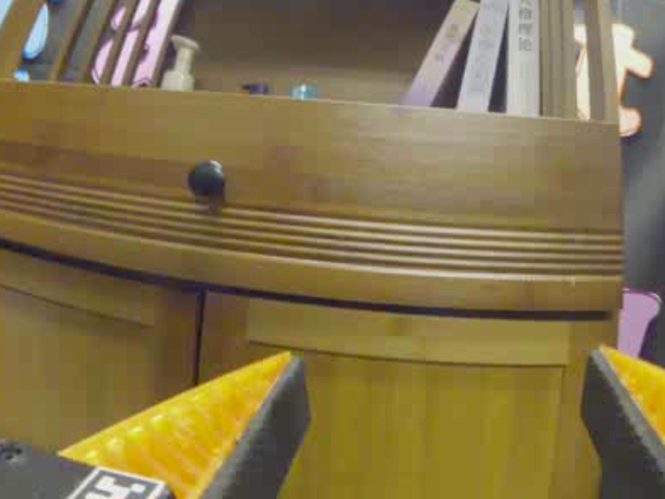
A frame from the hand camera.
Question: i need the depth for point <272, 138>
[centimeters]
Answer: 36.5 cm

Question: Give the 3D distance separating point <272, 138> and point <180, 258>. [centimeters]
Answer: 11.2 cm

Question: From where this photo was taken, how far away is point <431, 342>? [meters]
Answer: 0.335 m

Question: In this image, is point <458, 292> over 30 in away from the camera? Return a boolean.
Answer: false

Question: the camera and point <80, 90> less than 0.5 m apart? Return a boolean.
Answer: true

